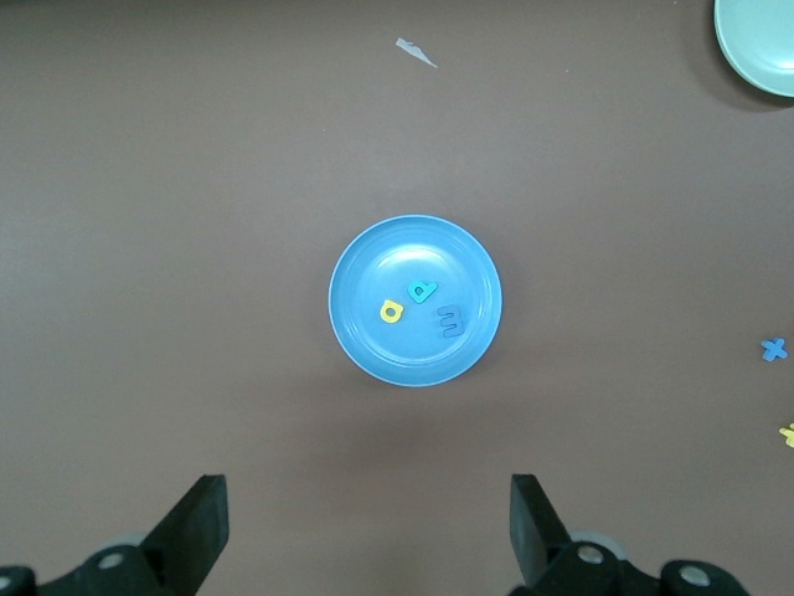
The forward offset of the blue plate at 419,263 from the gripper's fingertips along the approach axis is 40.7 cm.
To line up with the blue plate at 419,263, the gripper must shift right.
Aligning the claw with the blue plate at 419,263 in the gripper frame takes 3.2 cm to the right and 7.3 cm up.
